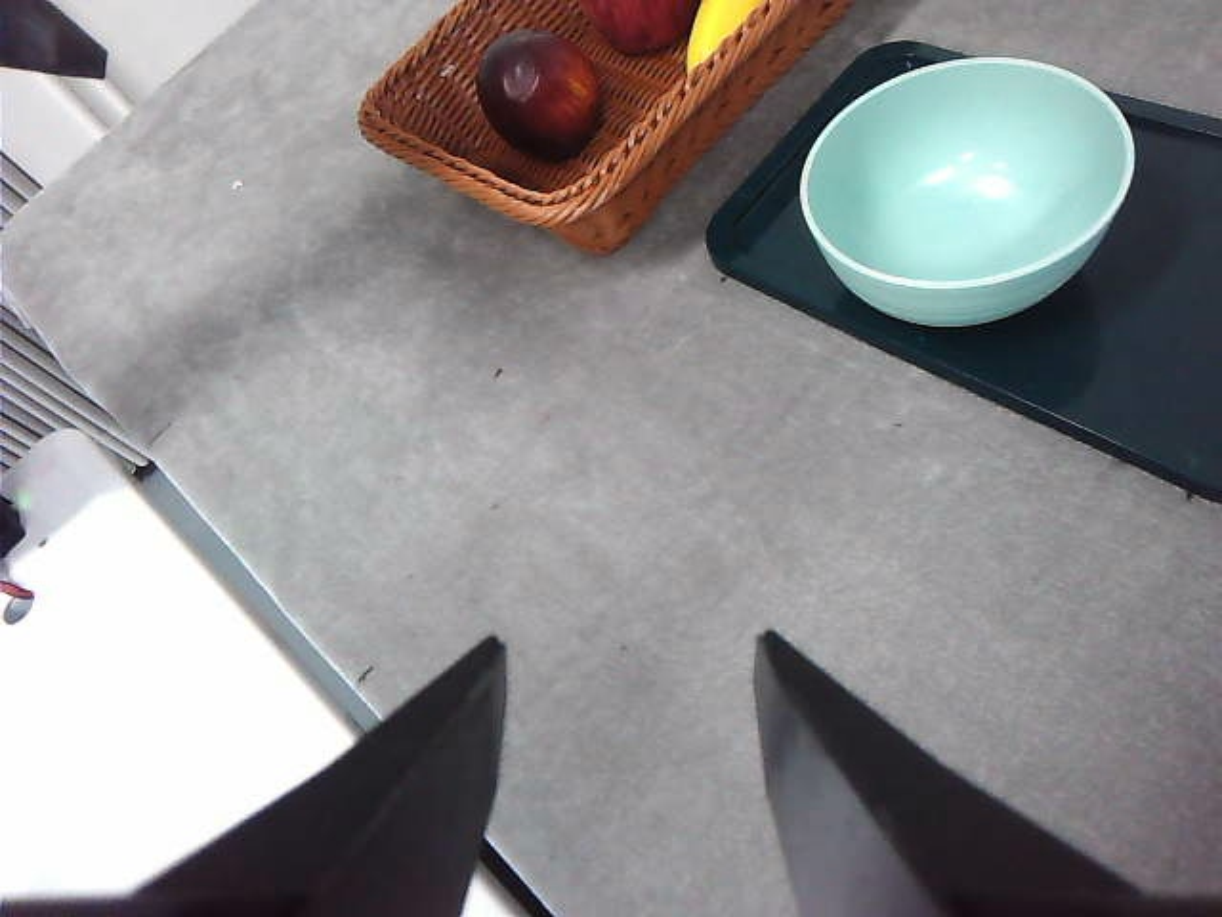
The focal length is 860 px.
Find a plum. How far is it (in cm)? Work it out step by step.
Location: (541, 92)
Endpoints: (500, 133), (581, 52)
Apparent size = sqrt((581 - 500)^2 + (133 - 52)^2) = 115 px
True size: about 6.1 cm
Distance = focal length * true size / apparent size = 860 * 6.1 / 115 = 45.6 cm
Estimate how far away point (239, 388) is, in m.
0.496
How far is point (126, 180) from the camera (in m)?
0.658
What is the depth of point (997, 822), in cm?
7.5
